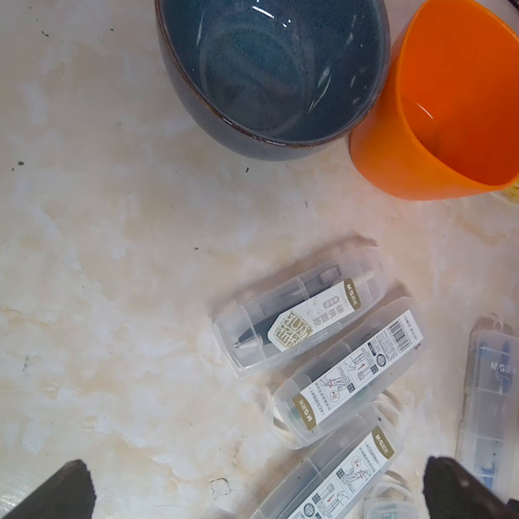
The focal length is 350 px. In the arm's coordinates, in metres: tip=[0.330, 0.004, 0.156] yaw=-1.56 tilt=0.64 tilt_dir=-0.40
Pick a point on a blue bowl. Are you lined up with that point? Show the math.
Blue bowl: at (276, 52)
Going straight down, the gripper lands at: (192, 391)
Gap right in the image: about 0.055 m
Gap up in the image: about 0.221 m
Image right, in the arm's axes = (cos(yaw), sin(yaw)) = (cos(-1.56), sin(-1.56)) = (0.011, -1.000)
Image up, in the arm's axes = (-sin(yaw), cos(yaw)) = (1.000, 0.011)
Move = gap right * image right + gap up * image up = 0.055 * (0.011, -1.000) + 0.221 * (1.000, 0.011) = (0.222, -0.053) m
Target = tip + move = (0.330, 0.004) + (0.222, -0.053) = (0.552, -0.049) m
Distance to move = sqrt(0.222^2 + (-0.053)^2) = 0.228 m
Lined up (within 0.02 m)? 0.228 >= 0.02, so no
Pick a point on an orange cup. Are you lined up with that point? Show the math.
Orange cup: at (445, 136)
Going straight down, the gripper lands at: (192, 391)
Gap right in the image: about 0.203 m
Gap up in the image: about 0.185 m
Image right, in the arm's axes = (cos(yaw), sin(yaw)) = (cos(-1.56), sin(-1.56)) = (0.011, -1.000)
Image up, in the arm's axes = (-sin(yaw), cos(yaw)) = (1.000, 0.011)
Move = gap right * image right + gap up * image up = 0.203 * (0.011, -1.000) + 0.185 * (1.000, 0.011) = (0.187, -0.201) m
Target = tip + move = (0.330, 0.004) + (0.187, -0.201) = (0.517, -0.197) m
Distance to move = sqrt(0.187^2 + (-0.201)^2) = 0.275 m
Lined up (within 0.02 m)? 0.275 >= 0.02, so no
